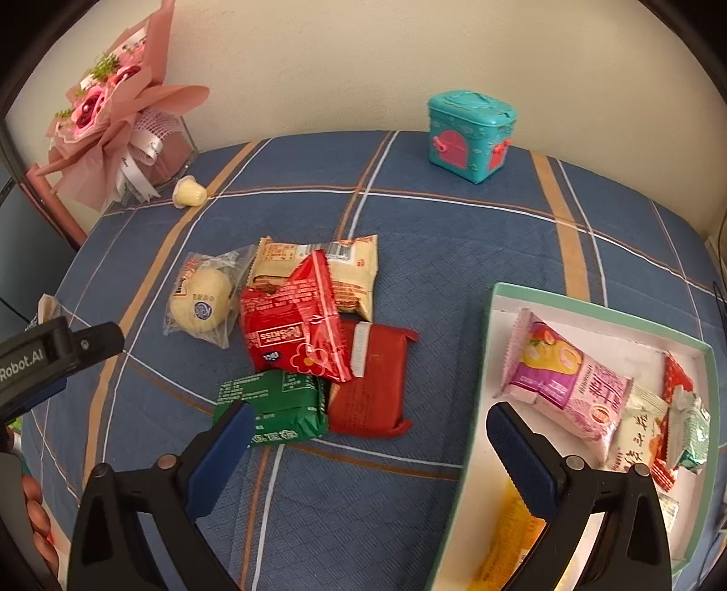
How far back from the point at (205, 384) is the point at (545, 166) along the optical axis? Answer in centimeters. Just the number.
8.3
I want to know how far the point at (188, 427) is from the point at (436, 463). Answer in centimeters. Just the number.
18.2
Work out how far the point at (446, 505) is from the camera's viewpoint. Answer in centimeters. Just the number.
13.7
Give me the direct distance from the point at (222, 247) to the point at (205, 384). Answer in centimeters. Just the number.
13.9
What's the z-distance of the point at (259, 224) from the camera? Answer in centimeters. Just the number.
25.5
